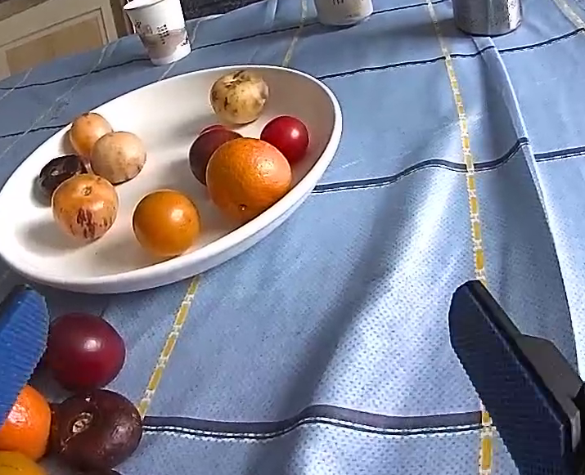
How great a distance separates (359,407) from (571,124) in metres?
0.231

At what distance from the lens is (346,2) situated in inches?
19.77

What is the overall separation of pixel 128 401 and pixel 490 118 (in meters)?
0.283

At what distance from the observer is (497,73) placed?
1.161 feet

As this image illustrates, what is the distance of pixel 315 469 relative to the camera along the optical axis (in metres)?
0.174

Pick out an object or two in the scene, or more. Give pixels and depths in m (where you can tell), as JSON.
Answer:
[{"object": "worktop", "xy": [534, 178], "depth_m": 0.251}, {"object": "white plate", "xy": [321, 137]}]

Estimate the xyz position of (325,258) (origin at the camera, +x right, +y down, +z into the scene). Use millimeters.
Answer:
(17, 12, 269)

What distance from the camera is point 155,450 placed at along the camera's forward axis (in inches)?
7.85

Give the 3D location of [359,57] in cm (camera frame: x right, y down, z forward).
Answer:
(6.5, -16.7, 45.1)

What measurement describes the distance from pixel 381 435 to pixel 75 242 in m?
0.230

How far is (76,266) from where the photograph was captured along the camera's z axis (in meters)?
0.289

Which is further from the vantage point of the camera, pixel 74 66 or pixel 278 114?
pixel 74 66

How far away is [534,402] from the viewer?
78 mm

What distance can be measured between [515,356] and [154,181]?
31.1 centimetres

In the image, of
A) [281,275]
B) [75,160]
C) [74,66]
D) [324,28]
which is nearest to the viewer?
[281,275]

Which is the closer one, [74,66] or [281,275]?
[281,275]

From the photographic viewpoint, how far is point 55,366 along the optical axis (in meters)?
0.214

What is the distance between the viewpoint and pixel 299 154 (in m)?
0.319
